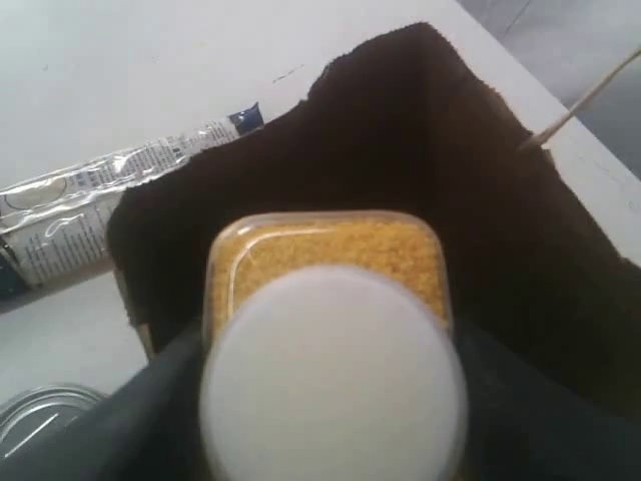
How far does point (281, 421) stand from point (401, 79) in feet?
0.585

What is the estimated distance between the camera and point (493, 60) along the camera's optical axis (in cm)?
59.2

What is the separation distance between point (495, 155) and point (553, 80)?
517 millimetres

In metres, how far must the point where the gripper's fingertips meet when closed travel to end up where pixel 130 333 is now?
0.313

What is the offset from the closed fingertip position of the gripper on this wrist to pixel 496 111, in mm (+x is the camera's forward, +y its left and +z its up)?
(84, -71, 78)

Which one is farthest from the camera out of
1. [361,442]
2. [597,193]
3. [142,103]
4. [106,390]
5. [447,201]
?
[597,193]

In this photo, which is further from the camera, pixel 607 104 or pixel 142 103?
pixel 607 104

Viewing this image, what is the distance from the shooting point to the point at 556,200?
0.199m

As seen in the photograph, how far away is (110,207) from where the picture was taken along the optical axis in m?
0.400

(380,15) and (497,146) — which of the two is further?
(380,15)

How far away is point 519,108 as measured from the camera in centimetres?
56.9

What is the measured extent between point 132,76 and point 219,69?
85 mm

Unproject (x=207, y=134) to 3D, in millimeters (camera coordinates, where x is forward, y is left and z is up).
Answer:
(446, 100, 76)

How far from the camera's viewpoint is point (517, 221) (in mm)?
223

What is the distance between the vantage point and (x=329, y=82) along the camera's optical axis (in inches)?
7.56

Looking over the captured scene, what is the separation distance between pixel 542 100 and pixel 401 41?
17.45 inches

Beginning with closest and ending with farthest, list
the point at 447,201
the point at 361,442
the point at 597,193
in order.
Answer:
the point at 361,442
the point at 447,201
the point at 597,193

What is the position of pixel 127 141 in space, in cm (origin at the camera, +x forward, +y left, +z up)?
(45.8, 17.7, 7.2)

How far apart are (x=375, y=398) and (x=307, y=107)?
13.8 cm

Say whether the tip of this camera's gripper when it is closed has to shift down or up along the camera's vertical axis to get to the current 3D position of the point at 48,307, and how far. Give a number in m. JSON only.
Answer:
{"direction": "down", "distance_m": 0.034}

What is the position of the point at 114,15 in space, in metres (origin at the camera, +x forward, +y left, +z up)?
(0.516, 0.212, 0.211)

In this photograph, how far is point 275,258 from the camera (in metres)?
0.096

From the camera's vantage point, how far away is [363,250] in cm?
9.7

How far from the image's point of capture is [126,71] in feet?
1.607

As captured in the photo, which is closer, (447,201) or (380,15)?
(447,201)

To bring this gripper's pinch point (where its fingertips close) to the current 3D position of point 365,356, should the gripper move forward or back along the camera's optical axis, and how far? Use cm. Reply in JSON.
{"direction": "back", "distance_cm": 4.6}

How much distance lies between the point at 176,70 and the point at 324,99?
1.164ft
